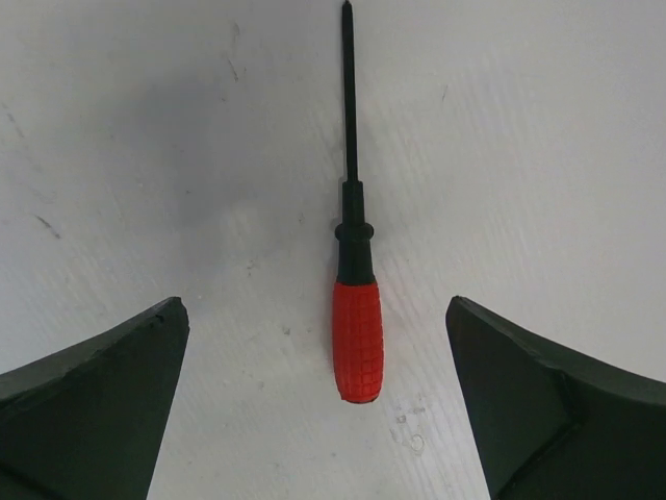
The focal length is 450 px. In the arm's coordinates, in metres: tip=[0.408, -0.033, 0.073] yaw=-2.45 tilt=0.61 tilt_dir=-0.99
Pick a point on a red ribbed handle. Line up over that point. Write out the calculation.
Red ribbed handle: pixel (356, 299)
Where the gripper would land: (310, 262)
Gap right in the picture ~ 0.018 m
Gap up in the picture ~ -0.011 m
Picture right, in the arm's axes = (cos(yaw), sin(yaw)) = (cos(-2.45), sin(-2.45)) = (-0.770, -0.638)
Picture up, in the arm's axes = (-sin(yaw), cos(yaw)) = (0.638, -0.770)
Move = gap right * picture right + gap up * picture up = 0.018 * (-0.770, -0.638) + (-0.011) * (0.638, -0.770) = (-0.021, -0.003) m
Goal = tip + move = (0.408, -0.033) + (-0.021, -0.003) = (0.387, -0.036) m
Distance to move = sqrt((-0.021)**2 + (-0.003)**2) = 0.021 m
Lined up to begin with (within 0.02 m)? 0.021 >= 0.02, so no
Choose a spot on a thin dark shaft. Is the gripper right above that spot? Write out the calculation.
Thin dark shaft: pixel (350, 93)
Where the gripper would land: (310, 262)
Gap right in the picture ~ 0.017 m
Gap up in the picture ~ 0.072 m
Picture right, in the arm's axes = (cos(yaw), sin(yaw)) = (cos(-2.45), sin(-2.45)) = (-0.770, -0.638)
Picture up, in the arm's axes = (-sin(yaw), cos(yaw)) = (0.638, -0.770)
Move = gap right * picture right + gap up * picture up = 0.017 * (-0.770, -0.638) + 0.072 * (0.638, -0.770) = (0.033, -0.066) m
Goal = tip + move = (0.408, -0.033) + (0.033, -0.066) = (0.441, -0.099) m
Distance to move = sqrt(0.033**2 + (-0.066)**2) = 0.074 m
Lined up (within 0.02 m)? 0.074 >= 0.02, so no
